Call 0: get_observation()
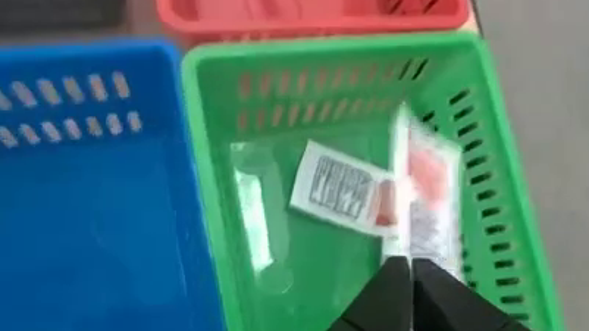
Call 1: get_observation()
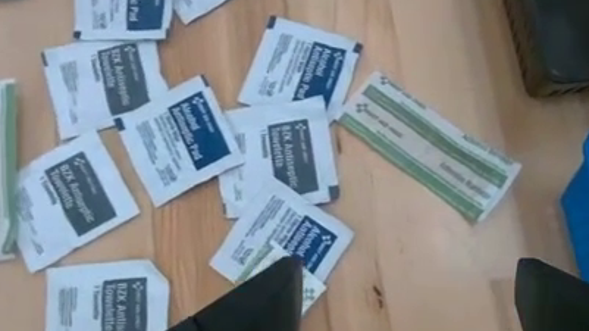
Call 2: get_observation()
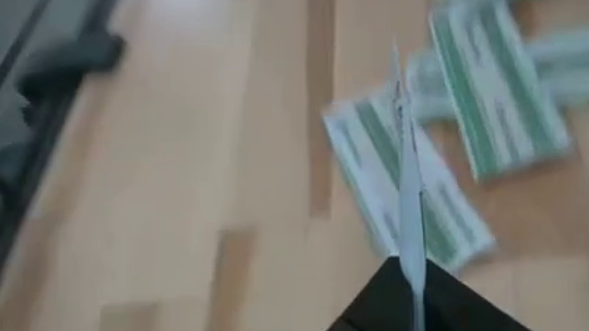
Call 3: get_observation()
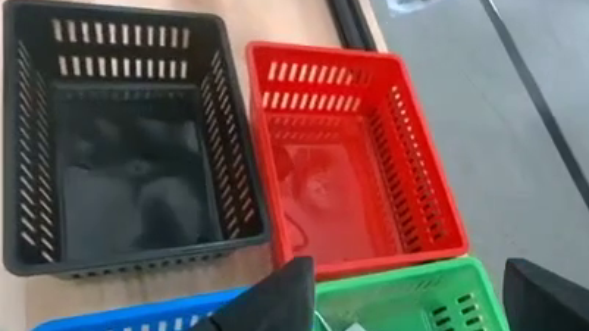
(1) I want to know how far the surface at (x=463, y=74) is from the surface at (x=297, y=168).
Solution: ~163.5 cm
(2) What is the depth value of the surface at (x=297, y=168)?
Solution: ~33.4 cm
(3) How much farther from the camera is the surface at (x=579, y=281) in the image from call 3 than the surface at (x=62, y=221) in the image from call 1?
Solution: 117.2 cm
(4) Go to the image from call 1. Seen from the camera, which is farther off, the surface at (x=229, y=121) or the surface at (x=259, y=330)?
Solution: the surface at (x=229, y=121)
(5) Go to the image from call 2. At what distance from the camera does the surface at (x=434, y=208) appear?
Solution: ~15.9 cm
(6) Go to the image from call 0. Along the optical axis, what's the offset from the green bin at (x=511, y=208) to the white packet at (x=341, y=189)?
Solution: ~3.8 cm
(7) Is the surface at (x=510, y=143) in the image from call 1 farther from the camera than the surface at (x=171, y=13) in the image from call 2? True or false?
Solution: false
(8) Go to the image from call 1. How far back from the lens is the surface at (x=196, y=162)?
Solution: ~24.1 cm
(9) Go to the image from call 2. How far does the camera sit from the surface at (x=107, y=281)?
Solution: ~19.6 cm
